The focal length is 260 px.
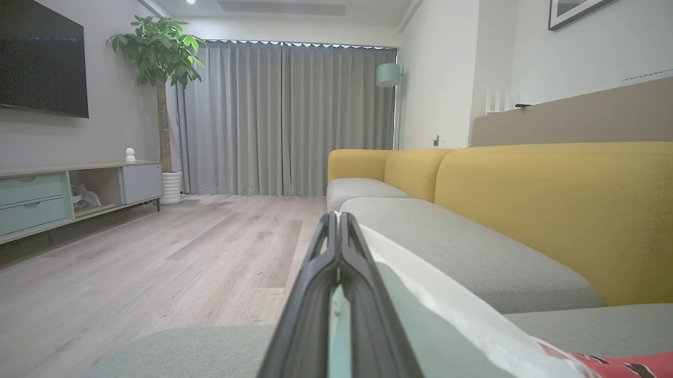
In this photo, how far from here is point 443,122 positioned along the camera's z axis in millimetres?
2116

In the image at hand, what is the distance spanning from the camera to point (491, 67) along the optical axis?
5.485 feet

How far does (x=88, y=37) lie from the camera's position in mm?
1978

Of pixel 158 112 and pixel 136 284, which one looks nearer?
pixel 136 284

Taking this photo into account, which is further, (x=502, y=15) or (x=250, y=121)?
(x=250, y=121)

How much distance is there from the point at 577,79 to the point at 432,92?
121.0 cm

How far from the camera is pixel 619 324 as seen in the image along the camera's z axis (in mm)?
366

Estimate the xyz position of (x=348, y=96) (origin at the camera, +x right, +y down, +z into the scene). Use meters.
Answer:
(0.171, -1.380, 3.433)

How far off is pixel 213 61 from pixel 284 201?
205.4 cm

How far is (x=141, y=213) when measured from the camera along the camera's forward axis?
2.373 metres

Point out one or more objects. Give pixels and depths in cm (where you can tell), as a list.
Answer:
- white cloth (447, 310)
- TV cabinet (63, 193): 149.6 cm
- potted plant (163, 95): 267.2 cm
- wooden floor (157, 262): 138.2 cm

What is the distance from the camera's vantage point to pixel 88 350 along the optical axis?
74.8cm

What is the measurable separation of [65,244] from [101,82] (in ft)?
4.806

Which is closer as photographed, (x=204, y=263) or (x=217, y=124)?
(x=204, y=263)

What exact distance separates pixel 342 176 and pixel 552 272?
7.437ft

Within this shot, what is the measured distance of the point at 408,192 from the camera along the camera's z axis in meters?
1.996

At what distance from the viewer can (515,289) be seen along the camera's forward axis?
1.806 ft

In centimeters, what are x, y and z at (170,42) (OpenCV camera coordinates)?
(-155.8, -148.4, 234.6)
